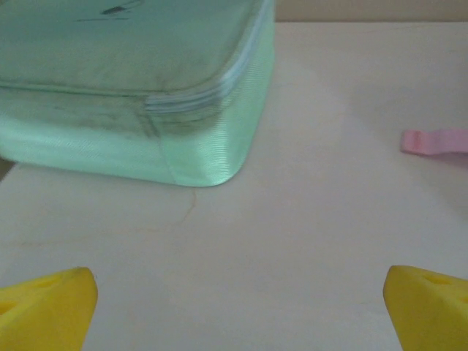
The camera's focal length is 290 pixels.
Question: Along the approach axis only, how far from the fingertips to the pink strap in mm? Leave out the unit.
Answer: 154

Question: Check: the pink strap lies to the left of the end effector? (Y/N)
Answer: N

